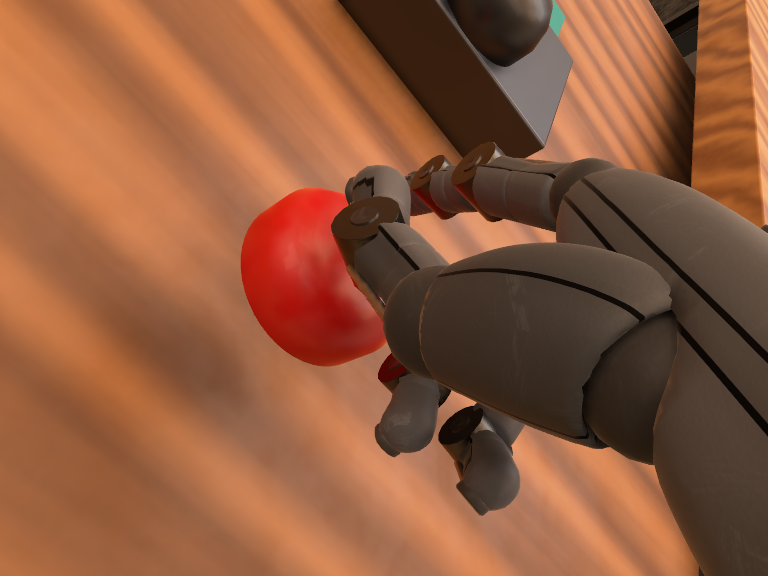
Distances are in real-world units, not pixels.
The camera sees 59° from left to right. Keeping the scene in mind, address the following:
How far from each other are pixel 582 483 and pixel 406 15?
0.235m

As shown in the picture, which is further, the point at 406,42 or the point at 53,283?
the point at 406,42

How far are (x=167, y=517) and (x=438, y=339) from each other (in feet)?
0.388

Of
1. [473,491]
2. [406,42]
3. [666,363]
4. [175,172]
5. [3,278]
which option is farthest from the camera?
[406,42]

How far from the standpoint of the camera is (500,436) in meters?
0.145

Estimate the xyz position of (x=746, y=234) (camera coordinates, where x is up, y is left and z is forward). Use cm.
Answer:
(0.7, -4.5, 8.4)

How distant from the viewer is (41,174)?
18.7 centimetres

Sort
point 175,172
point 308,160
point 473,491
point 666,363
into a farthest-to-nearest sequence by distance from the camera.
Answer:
point 308,160 > point 175,172 > point 473,491 > point 666,363

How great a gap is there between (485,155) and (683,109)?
62.8 centimetres

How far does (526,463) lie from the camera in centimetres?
30.3

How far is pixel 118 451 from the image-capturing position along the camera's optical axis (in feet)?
0.583

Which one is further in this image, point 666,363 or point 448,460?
point 448,460

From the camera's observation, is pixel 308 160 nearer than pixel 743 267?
No

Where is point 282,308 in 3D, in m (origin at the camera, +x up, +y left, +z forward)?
(-0.005, 0.025, 0.166)

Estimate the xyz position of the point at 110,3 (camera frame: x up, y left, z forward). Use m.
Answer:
(0.093, 0.089, 0.223)

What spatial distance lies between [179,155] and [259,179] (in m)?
0.031

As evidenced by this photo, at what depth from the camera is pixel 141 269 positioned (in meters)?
0.200

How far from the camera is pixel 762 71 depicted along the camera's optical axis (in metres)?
0.618

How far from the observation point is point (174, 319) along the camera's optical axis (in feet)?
0.663

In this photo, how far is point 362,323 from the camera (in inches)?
6.82

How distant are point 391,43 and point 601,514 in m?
0.248

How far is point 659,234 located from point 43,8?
0.196m

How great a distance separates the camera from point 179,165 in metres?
0.222
